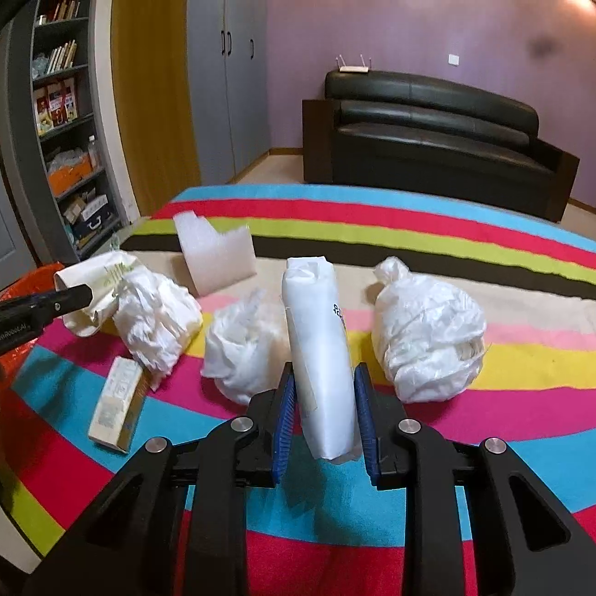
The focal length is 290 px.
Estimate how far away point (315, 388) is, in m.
0.099
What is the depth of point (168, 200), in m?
1.337
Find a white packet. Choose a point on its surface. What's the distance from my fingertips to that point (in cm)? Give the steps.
Where the fingertips would meet: pixel (329, 381), depth: about 12.9 cm
White packet: pixel (317, 336), depth: about 11.1 cm
Ahead = object depth - fingertip depth = 11.1 - 12.9 = -1.8 cm
Right of the fingertips: about -0.5 cm
Down from the fingertips: about -2.3 cm
Straight-line distance = sqrt(ahead^2 + right^2 + down^2) = sqrt((-1.8)^2 + (-0.5)^2 + (-2.3)^2) = 3.0 cm
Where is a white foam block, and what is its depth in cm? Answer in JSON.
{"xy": [218, 259], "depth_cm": 23.3}
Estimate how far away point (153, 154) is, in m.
1.147
